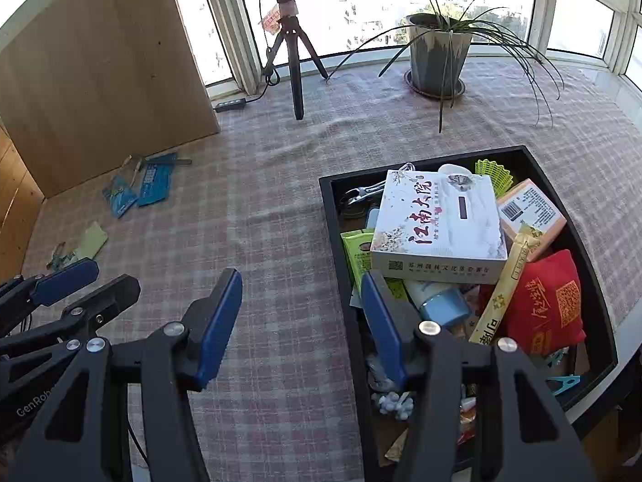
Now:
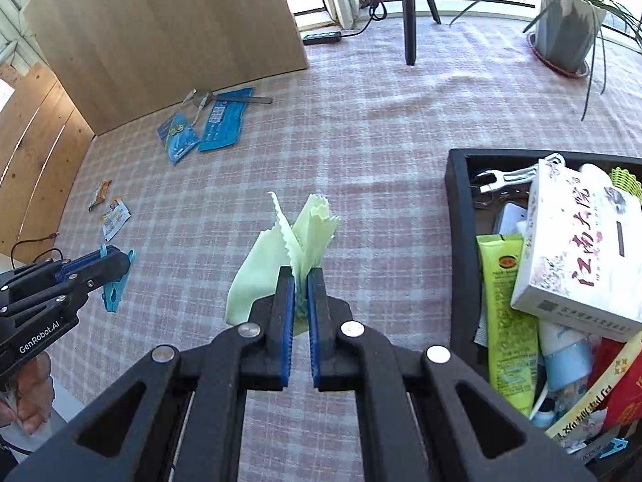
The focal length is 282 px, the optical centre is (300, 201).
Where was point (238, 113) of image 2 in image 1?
[166, 173]
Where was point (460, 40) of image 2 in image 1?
[343, 90]
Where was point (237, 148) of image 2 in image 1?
[167, 201]
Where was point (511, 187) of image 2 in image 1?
[373, 196]
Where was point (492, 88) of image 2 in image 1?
[367, 125]
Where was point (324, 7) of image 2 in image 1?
[232, 78]
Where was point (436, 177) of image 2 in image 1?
[317, 202]
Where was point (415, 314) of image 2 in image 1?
[311, 302]
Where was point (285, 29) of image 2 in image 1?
[200, 101]
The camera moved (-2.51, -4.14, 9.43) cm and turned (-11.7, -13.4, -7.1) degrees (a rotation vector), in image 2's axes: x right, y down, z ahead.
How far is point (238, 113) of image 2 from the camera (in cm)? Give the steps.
In image 1: (166, 173)
Lens distortion: too large to triangulate
Depth ≈ 39.5 cm
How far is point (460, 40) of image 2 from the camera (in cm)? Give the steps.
In image 1: (343, 90)
Lens distortion: too large to triangulate
Depth ≈ 35.0 cm
